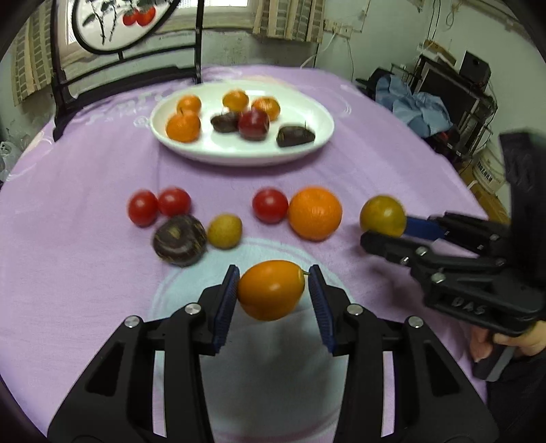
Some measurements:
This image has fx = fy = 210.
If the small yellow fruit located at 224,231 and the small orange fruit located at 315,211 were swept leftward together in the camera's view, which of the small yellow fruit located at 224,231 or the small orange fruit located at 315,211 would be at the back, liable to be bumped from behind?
the small orange fruit
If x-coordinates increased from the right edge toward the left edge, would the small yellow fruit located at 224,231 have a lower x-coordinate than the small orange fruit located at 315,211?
no
